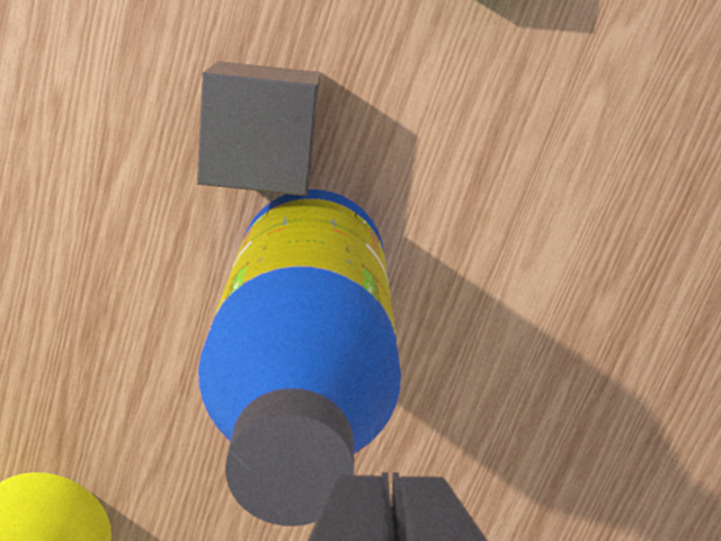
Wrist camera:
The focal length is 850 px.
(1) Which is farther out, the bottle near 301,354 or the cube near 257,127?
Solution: Looks like the cube.
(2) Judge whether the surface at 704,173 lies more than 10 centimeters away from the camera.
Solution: Yes.
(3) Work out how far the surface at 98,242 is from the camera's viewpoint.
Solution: The depth is 33.7 centimeters.
